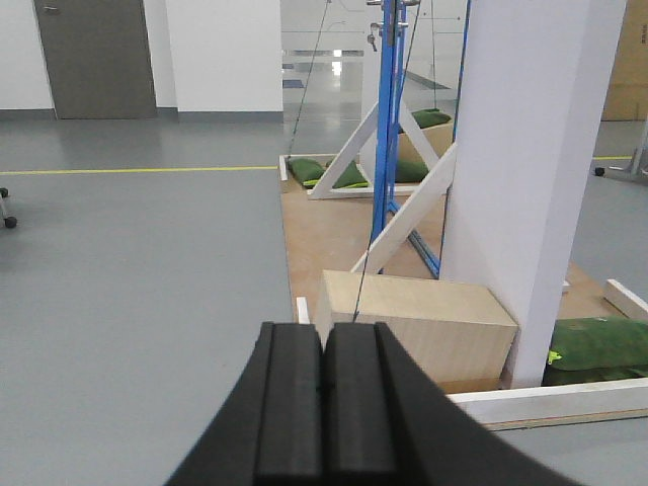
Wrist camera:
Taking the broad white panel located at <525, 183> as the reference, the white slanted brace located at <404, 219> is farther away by 0.50 m.
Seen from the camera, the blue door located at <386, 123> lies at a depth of 1.69 m.
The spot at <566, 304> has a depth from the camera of 1.84 m.
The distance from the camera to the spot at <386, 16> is 1.50 m.
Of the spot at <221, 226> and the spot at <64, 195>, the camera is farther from the spot at <64, 195>.
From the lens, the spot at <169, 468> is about 1.18 m away.
